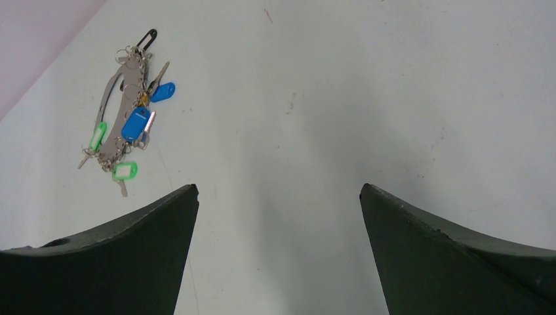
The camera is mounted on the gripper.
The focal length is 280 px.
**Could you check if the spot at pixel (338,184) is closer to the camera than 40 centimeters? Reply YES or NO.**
YES

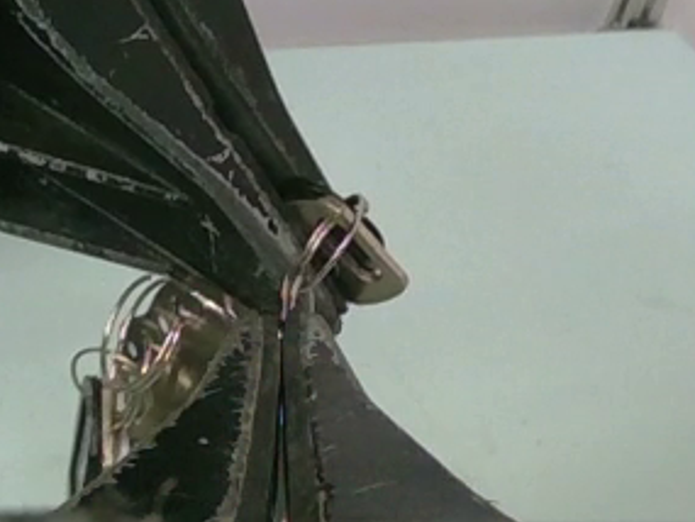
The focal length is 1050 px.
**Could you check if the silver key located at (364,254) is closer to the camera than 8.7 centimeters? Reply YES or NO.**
NO

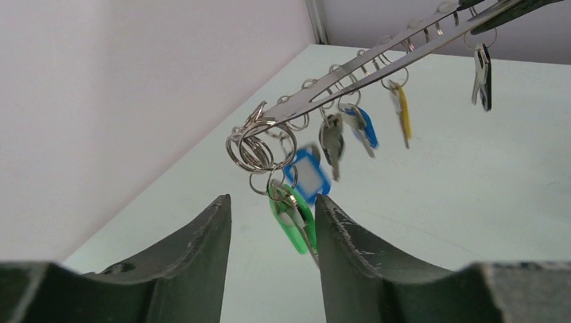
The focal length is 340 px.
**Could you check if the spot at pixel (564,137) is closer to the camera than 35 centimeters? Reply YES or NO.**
NO

